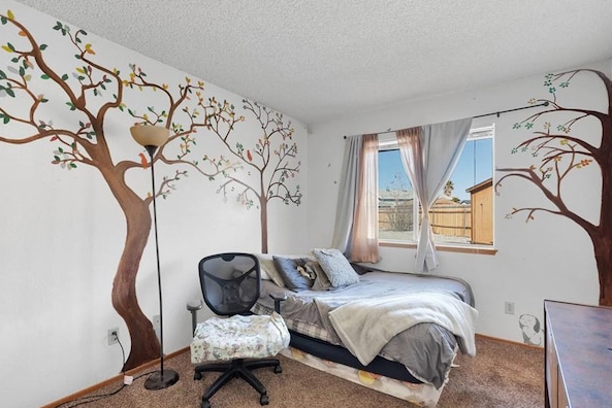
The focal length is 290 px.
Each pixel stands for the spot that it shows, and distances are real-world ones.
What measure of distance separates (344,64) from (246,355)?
7.96 feet

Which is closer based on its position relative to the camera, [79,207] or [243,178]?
[79,207]

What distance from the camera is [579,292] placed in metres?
2.60

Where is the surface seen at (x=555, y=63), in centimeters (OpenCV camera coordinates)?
(216, -122, 259)

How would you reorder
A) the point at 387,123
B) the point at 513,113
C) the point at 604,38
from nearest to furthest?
the point at 604,38 < the point at 513,113 < the point at 387,123

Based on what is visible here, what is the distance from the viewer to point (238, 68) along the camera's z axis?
265 centimetres

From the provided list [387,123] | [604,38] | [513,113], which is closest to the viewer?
[604,38]

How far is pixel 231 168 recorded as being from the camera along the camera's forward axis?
3.15 m

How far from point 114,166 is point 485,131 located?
3.55m

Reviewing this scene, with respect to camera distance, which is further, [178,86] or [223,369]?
[178,86]

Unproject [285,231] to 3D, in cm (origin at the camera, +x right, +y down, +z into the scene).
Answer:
(-28, 37, 388)

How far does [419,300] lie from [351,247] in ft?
5.26

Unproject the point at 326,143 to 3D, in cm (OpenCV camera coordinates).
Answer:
(29, -85, 412)

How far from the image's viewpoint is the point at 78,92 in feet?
6.80

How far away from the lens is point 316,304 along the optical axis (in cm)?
234

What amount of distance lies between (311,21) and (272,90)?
119cm

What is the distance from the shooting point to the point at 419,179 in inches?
131

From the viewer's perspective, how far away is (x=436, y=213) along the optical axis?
11.0 feet

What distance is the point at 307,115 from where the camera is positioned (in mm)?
3935

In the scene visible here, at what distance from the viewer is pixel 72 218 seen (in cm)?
201

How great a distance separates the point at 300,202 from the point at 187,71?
2.15m

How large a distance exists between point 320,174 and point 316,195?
30cm

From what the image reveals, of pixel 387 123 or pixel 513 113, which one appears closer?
pixel 513 113
